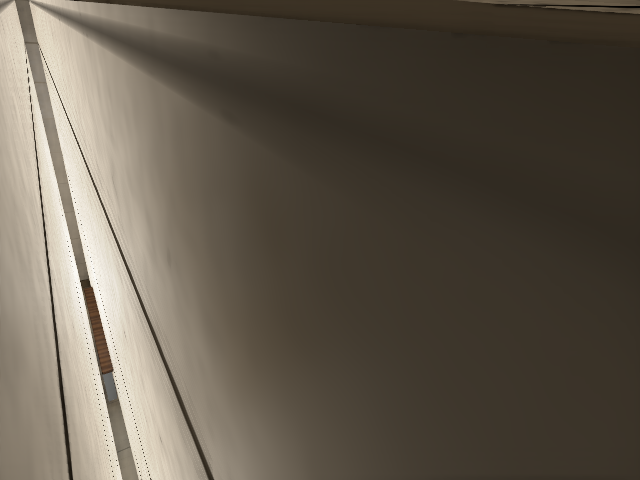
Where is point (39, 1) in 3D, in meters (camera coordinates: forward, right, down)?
(1.341, -0.965, -0.821)

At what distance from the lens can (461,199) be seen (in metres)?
0.064

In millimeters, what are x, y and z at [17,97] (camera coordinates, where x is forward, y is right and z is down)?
(682, -529, -249)

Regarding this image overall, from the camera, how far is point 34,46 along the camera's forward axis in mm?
3167

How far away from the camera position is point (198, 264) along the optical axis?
21.3cm

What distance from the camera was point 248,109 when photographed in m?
0.124

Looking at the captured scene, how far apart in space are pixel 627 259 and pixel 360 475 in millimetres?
92

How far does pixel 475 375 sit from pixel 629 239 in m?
0.034

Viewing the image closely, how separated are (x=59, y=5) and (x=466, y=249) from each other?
0.861 m

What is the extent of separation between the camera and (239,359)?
0.600ft

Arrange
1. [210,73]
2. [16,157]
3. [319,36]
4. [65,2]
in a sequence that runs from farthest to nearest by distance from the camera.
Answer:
1. [65,2]
2. [16,157]
3. [210,73]
4. [319,36]

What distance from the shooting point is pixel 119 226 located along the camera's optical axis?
0.527 metres

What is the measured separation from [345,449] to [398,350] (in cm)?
4.7

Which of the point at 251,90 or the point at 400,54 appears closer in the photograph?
the point at 400,54

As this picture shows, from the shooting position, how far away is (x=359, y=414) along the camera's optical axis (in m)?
0.103

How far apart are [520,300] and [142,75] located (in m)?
0.254

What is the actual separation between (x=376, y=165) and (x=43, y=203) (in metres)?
0.854

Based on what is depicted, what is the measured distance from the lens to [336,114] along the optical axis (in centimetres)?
8.7

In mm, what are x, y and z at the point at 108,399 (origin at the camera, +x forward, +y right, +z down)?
(2868, -1556, 1174)

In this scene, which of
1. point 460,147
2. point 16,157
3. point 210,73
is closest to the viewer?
point 460,147

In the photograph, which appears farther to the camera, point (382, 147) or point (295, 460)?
point (295, 460)

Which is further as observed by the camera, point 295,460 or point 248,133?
point 295,460

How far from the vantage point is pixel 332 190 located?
94mm
